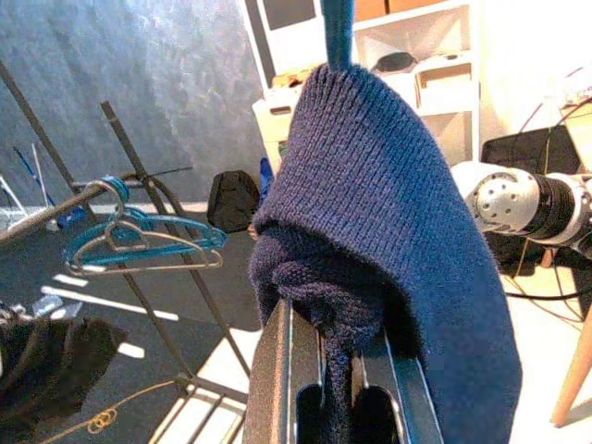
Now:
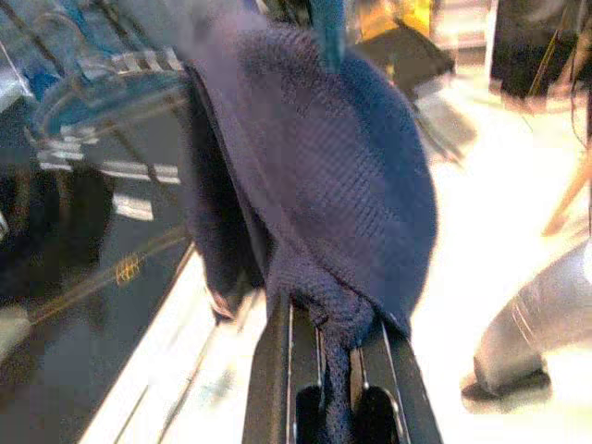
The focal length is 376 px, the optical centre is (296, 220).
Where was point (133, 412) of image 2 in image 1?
out of view
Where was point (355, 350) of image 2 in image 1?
on the gripper
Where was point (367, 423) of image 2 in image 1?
on the gripper
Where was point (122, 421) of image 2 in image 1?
out of view
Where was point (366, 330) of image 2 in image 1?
on the gripper
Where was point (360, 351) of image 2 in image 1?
on the gripper
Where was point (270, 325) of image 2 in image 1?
on the gripper
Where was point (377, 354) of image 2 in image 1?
on the gripper
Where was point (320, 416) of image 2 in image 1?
on the gripper
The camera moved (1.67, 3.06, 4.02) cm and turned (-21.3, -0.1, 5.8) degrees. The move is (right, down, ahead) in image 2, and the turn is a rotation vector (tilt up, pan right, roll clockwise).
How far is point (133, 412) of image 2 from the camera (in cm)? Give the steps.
In image 1: out of view, so can't triangulate
Depth by eye: about 99.9 cm
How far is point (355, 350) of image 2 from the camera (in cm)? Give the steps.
In image 1: it moves with the camera, so can't triangulate
Depth by eye: about 7.2 cm
